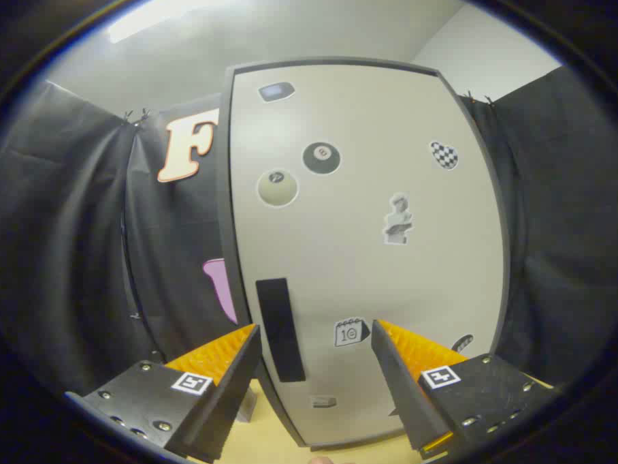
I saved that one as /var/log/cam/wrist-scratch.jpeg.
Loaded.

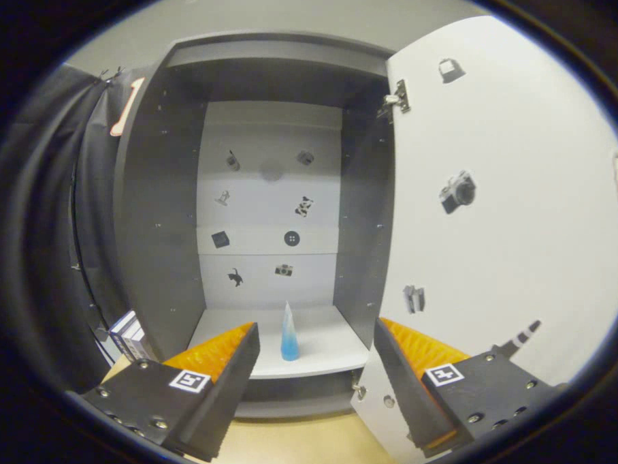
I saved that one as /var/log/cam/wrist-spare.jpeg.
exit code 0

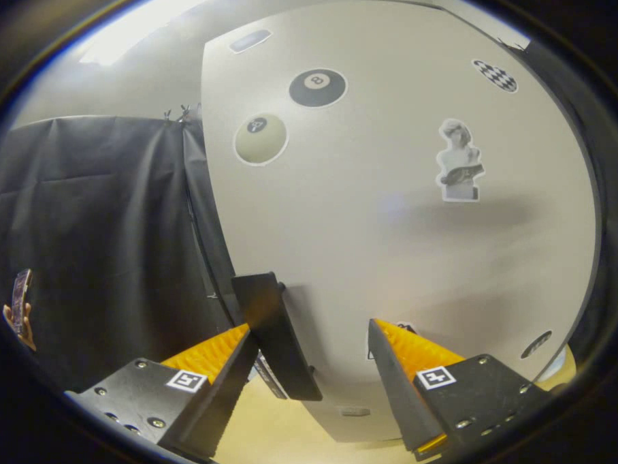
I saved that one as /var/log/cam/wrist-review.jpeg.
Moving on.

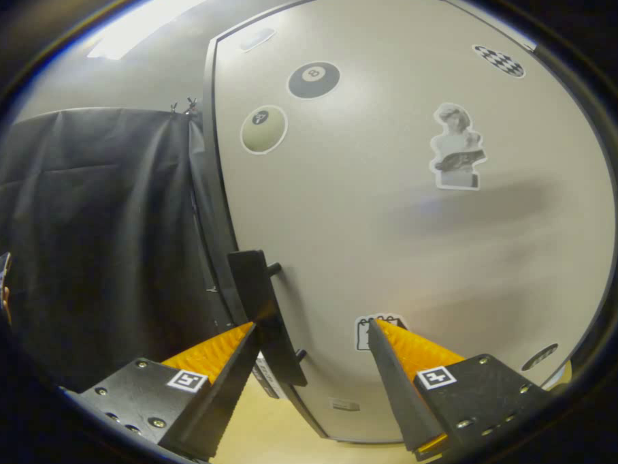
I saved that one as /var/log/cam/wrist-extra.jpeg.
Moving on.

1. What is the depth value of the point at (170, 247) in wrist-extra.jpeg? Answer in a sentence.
The point at (170, 247) in wrist-extra.jpeg sits 0.440 metres from the camera.
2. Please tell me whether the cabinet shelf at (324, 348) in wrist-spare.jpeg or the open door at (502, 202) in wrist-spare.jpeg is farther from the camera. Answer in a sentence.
Of the cabinet shelf at (324, 348) in wrist-spare.jpeg and the open door at (502, 202) in wrist-spare.jpeg, the one sitting further away is the cabinet shelf.
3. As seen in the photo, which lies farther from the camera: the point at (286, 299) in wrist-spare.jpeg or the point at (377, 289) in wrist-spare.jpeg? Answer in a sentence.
Comparing the point at (377, 289) in wrist-spare.jpeg and the point at (286, 299) in wrist-spare.jpeg, the more distant object is the point at (286, 299) in wrist-spare.jpeg.
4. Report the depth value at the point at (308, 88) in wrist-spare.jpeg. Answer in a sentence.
The point at (308, 88) in wrist-spare.jpeg lies at roughly 0.379 metres from the camera.
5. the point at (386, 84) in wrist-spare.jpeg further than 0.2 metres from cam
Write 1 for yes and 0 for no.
1
